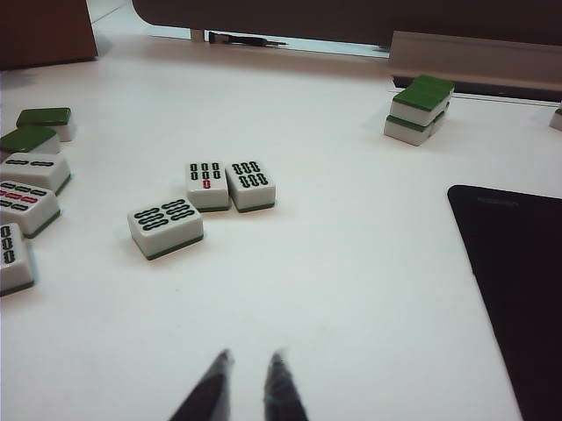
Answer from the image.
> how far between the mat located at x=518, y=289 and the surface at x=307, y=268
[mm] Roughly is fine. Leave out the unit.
146
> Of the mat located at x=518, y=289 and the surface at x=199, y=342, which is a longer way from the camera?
mat located at x=518, y=289
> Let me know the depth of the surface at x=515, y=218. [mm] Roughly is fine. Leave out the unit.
342
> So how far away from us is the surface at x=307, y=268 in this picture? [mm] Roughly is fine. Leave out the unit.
280
